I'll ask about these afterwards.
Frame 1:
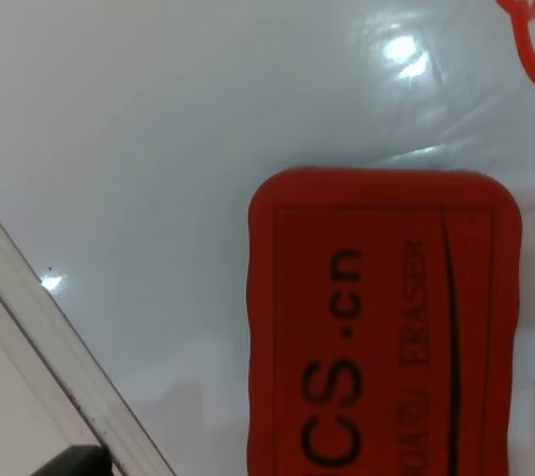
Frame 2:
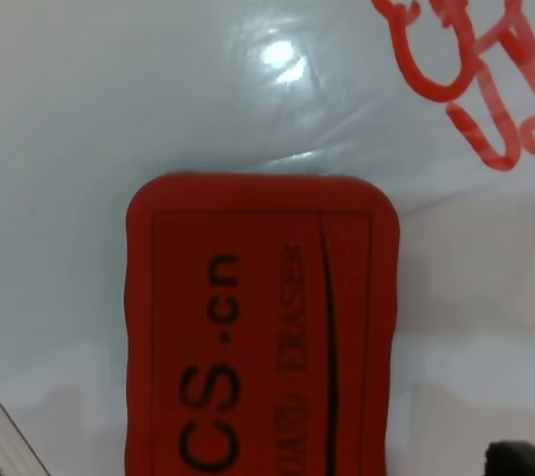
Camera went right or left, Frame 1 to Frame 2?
right

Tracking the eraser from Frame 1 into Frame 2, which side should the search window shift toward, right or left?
left

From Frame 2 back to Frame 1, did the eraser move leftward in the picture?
no

